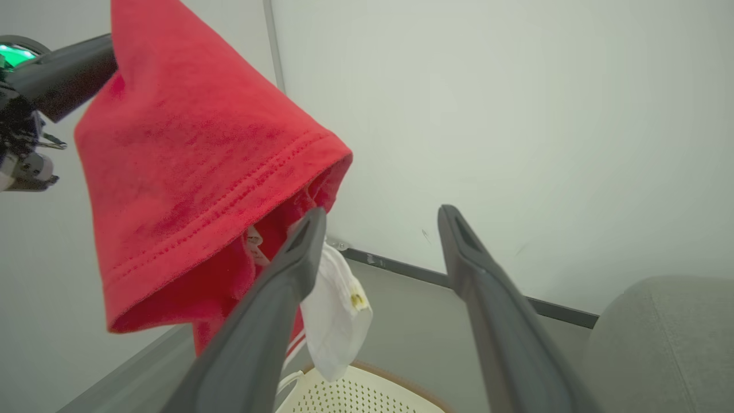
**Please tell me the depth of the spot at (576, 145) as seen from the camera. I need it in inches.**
About 22.8 in.

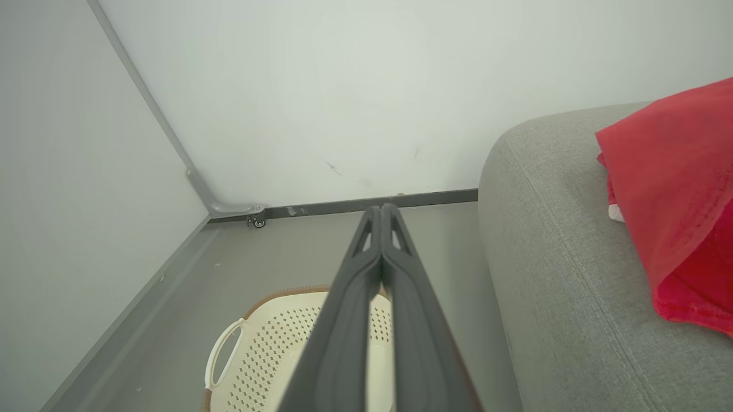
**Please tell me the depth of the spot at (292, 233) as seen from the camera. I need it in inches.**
About 36.7 in.

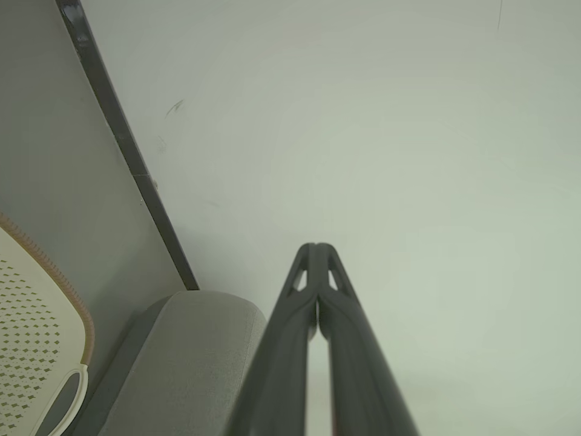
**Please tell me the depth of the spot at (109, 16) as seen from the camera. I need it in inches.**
About 23.5 in.

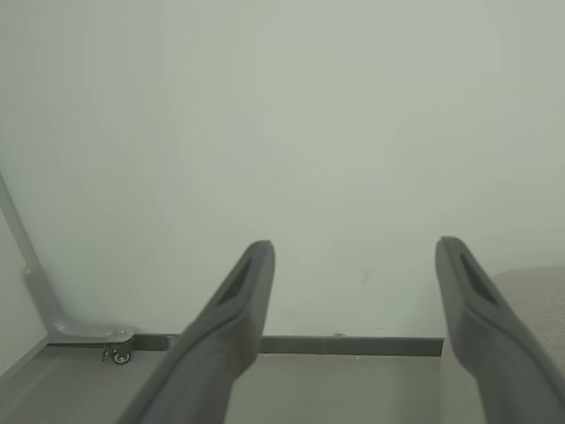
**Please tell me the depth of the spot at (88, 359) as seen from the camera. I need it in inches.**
About 39.5 in.

